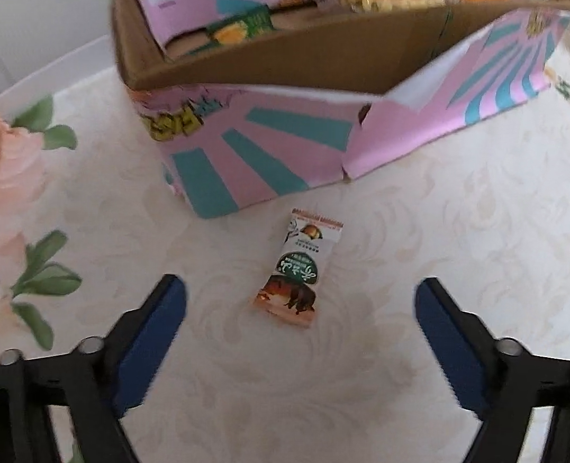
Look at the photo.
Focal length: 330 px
(1) Is the surface at (424, 387) located more distant from the camera compared to the surface at (165, 41)? True or false?
Solution: false
(2) If I drew a straight line from the surface at (49, 199) to the surface at (277, 117), how long would it be? (Unit: meters)
Solution: Roughly 0.180 metres.
(3) how far between the surface at (365, 383) and the surface at (165, 41)
(Unit: meters)
Solution: ~0.268 metres
(4) Where along the depth axis is the surface at (311, 448), counting from the camera? (Unit: meters)
Solution: Roughly 0.128 metres from the viewpoint.
